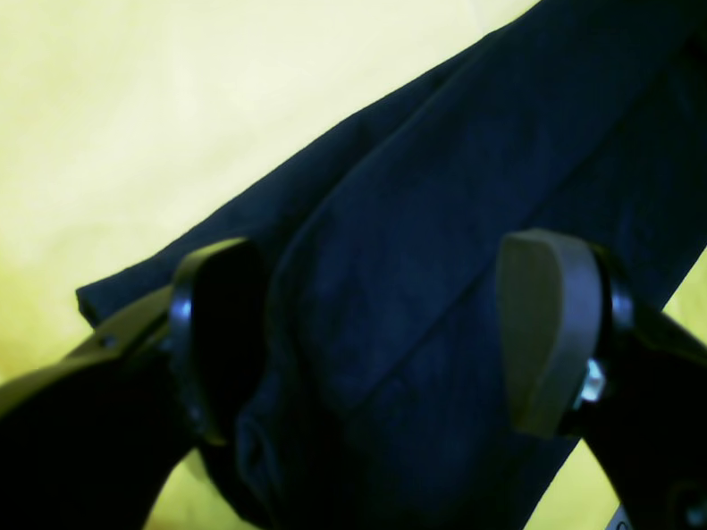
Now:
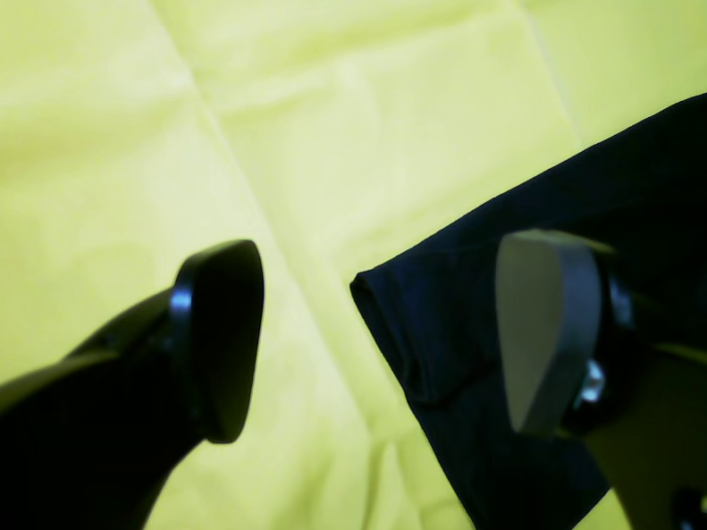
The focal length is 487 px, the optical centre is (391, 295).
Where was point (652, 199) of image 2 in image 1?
[567, 119]
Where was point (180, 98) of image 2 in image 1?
out of view
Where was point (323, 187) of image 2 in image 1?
[23, 102]
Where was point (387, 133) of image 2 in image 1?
[155, 0]
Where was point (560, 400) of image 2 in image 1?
on the gripper
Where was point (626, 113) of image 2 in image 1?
out of view
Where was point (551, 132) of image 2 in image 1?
[438, 16]
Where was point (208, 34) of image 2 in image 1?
out of view
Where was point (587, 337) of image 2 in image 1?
on the gripper
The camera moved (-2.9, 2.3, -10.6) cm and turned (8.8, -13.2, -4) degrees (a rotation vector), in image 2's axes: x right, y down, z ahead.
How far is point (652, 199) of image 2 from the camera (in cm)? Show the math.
Match in image 1: (567, 119)
Lens distortion: small
Without the rotation = (567, 119) rotated by (-8.8, 13.2, 4) degrees = (707, 202)
Disparity in x = 707 - 652 = 55 px
Pixels from centre = 707 - 391 = 316 px
Depth = (focal length · move right - pixels from centre · move ahead) / disparity = (487 · (-2.9) - 316 · (-10.6)) / 55 = (-1412.3 - (-3349.6)) / 55 = 1937.3 / 55 = 35.2 cm
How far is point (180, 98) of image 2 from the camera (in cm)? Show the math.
Match in image 1: out of view, so can't triangulate
Estimated depth ≈ 24.8 cm
